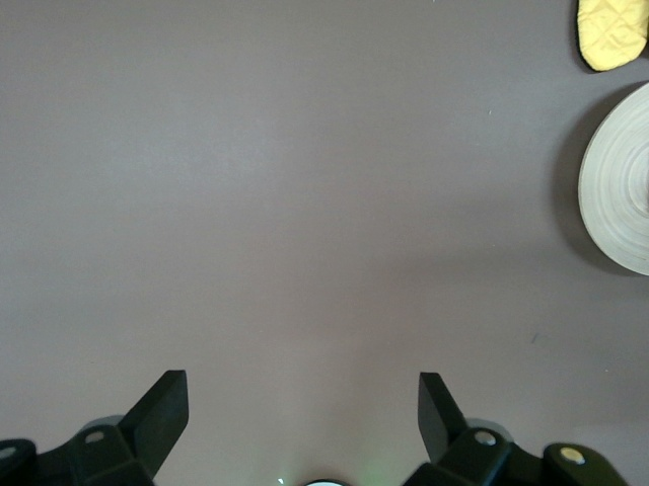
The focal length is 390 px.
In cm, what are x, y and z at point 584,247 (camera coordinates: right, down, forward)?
(41.3, 0.0, 62.6)

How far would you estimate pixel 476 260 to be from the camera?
633mm

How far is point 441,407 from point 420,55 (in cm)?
57.3

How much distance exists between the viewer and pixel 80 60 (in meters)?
0.590

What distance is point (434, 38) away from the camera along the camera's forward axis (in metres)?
0.573

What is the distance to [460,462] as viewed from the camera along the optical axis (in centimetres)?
9.5

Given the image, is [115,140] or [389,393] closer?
[115,140]

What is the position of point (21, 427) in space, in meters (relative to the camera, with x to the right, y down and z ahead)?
(-0.555, 0.328, 0.709)

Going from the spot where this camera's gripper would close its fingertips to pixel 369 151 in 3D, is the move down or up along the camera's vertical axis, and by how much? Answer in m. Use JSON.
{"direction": "up", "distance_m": 0.210}

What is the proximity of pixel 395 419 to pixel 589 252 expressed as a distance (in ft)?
1.398

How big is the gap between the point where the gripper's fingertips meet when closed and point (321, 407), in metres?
0.567

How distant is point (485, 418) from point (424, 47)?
2.036ft

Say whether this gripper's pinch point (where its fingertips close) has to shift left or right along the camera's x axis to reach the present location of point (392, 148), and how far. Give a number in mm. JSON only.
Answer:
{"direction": "right", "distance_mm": 110}

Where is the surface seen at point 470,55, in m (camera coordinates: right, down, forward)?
(0.210, -0.284, 0.576)

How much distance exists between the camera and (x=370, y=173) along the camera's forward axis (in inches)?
23.98

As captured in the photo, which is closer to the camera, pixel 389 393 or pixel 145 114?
pixel 145 114

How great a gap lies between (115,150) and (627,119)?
30.12 inches

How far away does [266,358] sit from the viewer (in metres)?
0.672

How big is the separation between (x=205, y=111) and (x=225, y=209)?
0.495 feet

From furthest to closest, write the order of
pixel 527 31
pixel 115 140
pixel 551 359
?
1. pixel 551 359
2. pixel 115 140
3. pixel 527 31

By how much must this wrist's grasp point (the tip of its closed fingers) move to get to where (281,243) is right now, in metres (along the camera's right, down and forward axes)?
(-0.064, -0.069, 0.468)

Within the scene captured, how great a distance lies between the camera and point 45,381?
27.18 inches

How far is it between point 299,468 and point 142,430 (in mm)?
689

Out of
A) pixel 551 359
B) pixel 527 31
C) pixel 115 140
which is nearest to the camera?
pixel 527 31

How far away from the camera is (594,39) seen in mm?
555

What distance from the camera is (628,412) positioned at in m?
0.676

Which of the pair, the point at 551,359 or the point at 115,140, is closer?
the point at 115,140
